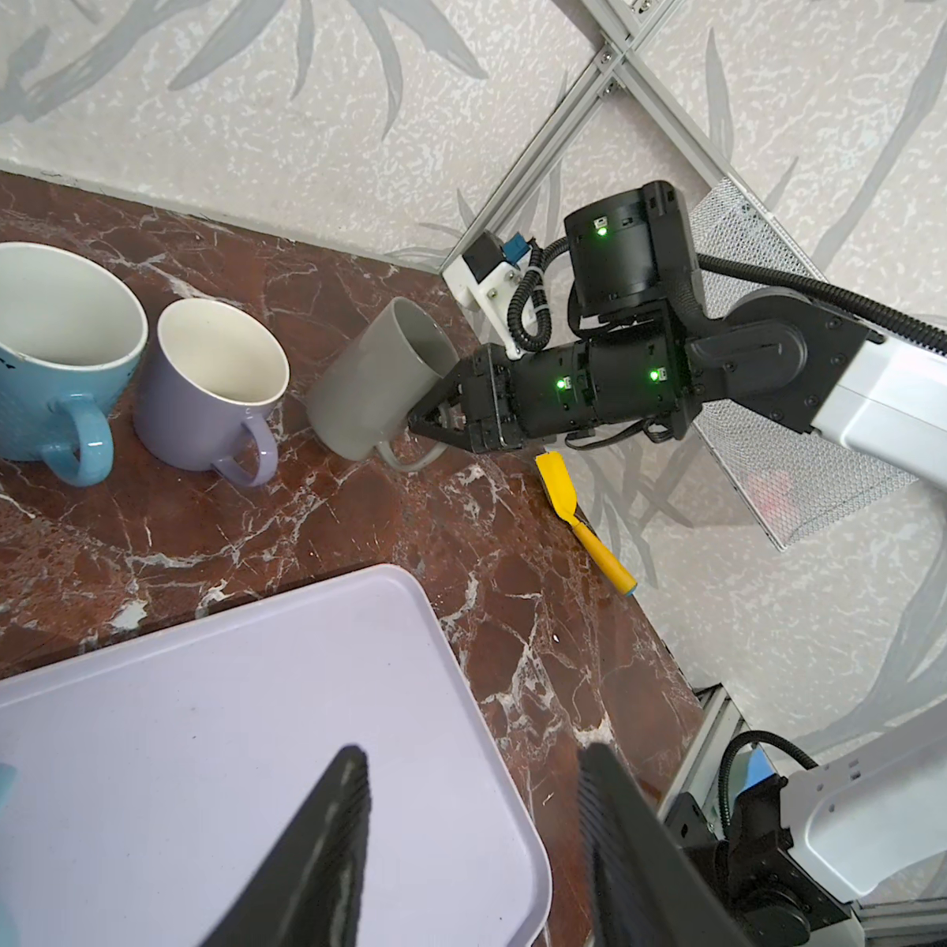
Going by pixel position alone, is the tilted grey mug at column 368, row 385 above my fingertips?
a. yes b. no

a. yes

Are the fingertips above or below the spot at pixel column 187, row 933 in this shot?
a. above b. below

a. above

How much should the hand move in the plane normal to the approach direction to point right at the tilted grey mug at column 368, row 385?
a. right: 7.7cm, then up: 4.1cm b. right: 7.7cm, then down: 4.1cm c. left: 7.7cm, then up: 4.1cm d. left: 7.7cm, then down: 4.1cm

d. left: 7.7cm, then down: 4.1cm

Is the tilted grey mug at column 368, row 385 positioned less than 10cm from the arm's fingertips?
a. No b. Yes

a. No

